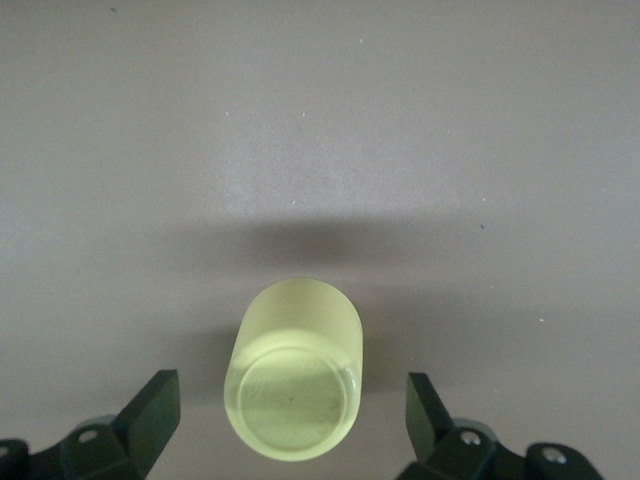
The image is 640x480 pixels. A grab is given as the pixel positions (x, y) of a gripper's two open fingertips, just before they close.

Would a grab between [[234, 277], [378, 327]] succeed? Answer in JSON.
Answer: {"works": false, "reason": "slips"}

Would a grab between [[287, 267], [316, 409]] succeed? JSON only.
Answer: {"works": false, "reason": "finger_hits_object"}

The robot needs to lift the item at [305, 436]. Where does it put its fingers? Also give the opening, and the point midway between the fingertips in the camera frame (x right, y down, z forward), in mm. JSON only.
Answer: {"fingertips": [[215, 345], [378, 374]], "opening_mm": 80, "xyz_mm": [-12, 58, 187]}

